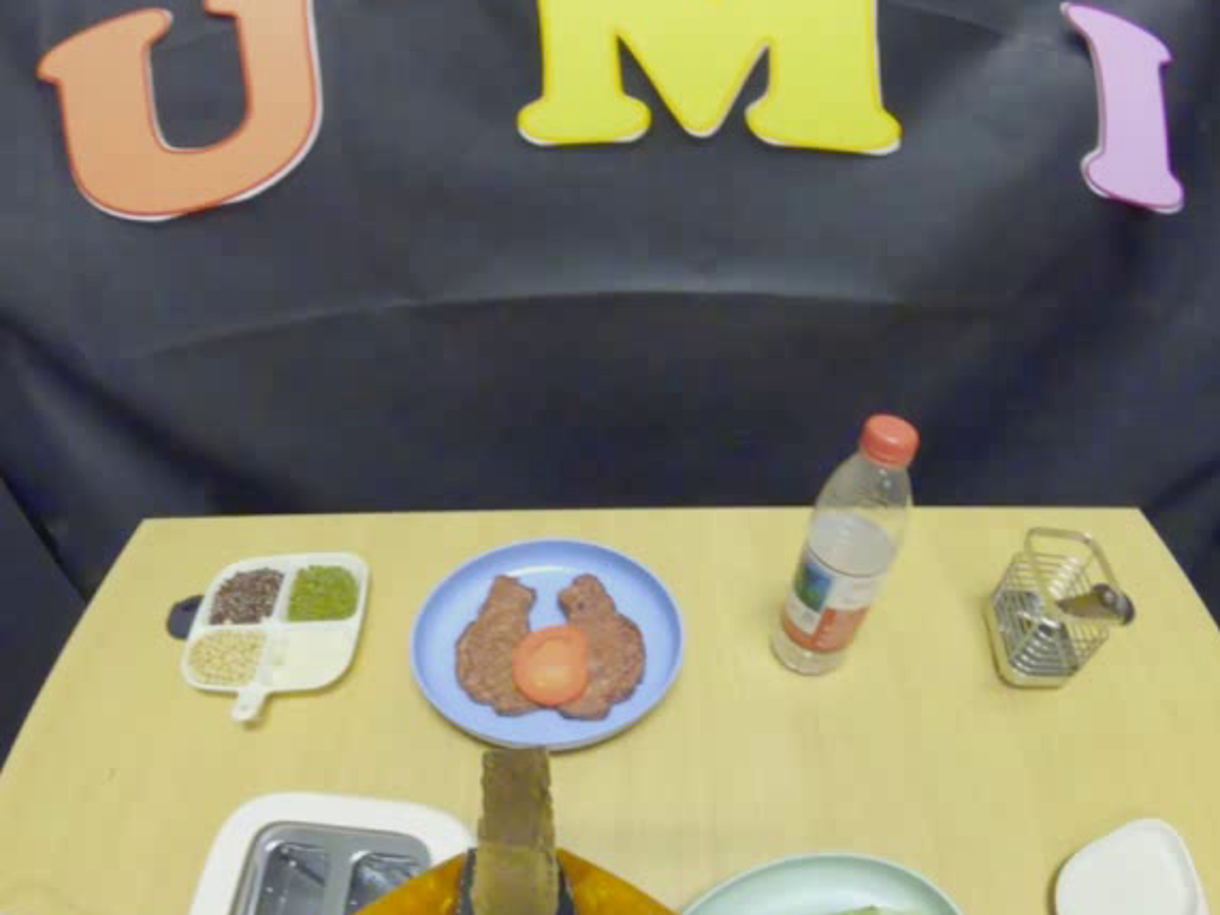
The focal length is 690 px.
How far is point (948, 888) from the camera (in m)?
0.337
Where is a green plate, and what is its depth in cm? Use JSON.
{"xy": [792, 890], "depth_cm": 34.9}
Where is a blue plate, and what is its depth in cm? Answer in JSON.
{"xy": [544, 564], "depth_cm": 57.9}
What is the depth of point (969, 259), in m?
0.529
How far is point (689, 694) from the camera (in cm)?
49.3
